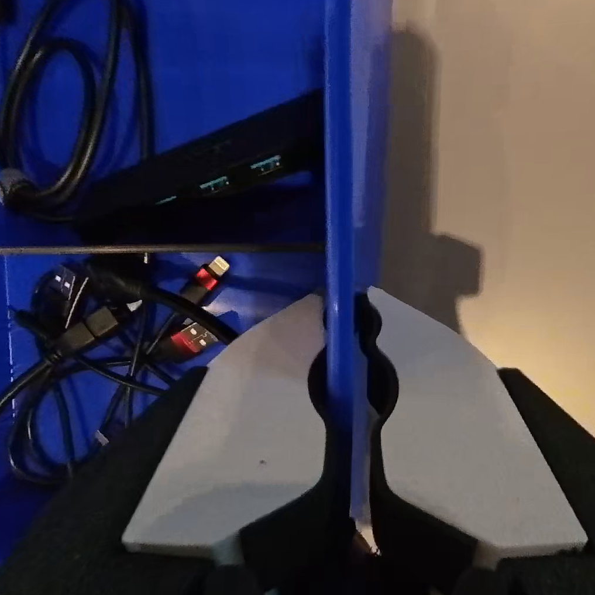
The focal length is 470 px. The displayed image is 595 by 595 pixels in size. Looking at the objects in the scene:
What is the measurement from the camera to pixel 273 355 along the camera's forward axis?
9.8 cm

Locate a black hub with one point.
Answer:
[220,168]

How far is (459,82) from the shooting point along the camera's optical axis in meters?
0.19

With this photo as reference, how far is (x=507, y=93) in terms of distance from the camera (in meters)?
0.19

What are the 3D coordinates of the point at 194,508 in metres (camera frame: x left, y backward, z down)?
(0.014, -0.067, 0.031)

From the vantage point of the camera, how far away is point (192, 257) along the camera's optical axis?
20.9 centimetres

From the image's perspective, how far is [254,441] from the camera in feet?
0.25

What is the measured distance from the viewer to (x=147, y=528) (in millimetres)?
66

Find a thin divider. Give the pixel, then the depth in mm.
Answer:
[56,251], 166 mm

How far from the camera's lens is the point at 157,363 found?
0.736ft

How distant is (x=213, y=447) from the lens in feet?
0.25

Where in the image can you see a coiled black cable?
(68, 83)
